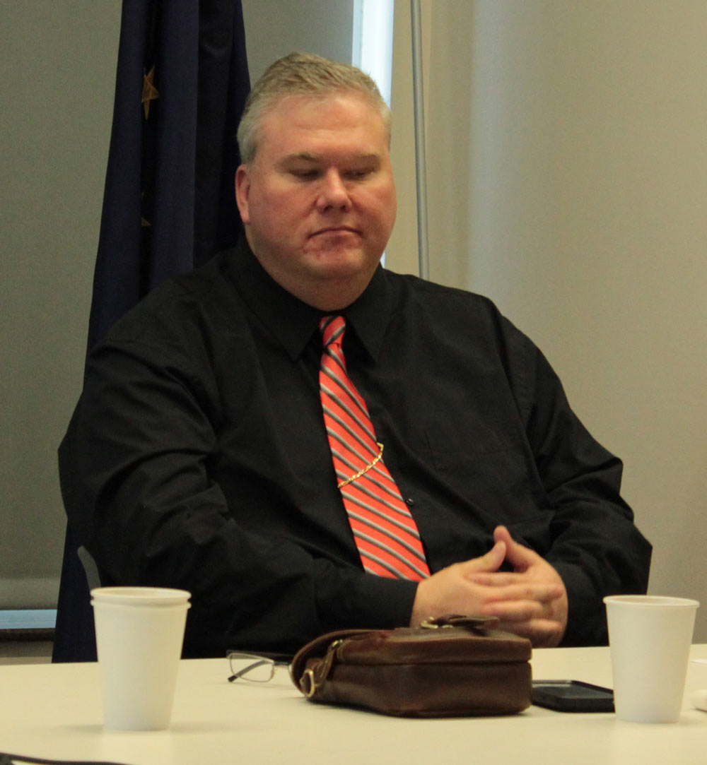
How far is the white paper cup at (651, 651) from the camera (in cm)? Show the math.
Edge pixels: (651, 596), (651, 724)
True span parallel to the image plane ≈ 11.0 cm
Apparent span = 724 - 596 = 128 px
Focal length ≈ 3430 px
Distance = focal length × true span / apparent span = 3430 × 11.0 / 128 = 294.8 cm
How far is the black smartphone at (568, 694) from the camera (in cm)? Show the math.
Edge pixels: (531, 696), (614, 696)
True span parallel to the image plane ≈ 7.3 cm
Apparent span = 614 - 531 = 83 px
Distance = focal length × true span / apparent span = 3430 × 7.3 / 83 = 301.7 cm
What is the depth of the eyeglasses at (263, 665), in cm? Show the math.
Edge pixels: (228, 663), (290, 664)
True span parallel to the image plane ≈ 5.9 cm
Apparent span = √((290 - 228)² + (664 - 663)²) = 62 px
Distance = focal length × true span / apparent span = 3430 × 5.9 / 62 = 326.4 cm
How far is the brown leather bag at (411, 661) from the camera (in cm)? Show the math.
Edge pixels: (290, 669), (531, 669)
True span parallel to the image plane ≈ 20.7 cm
Apparent span = 531 - 290 = 241 px
Distance = focal length × true span / apparent span = 3430 × 20.7 / 241 = 294.6 cm
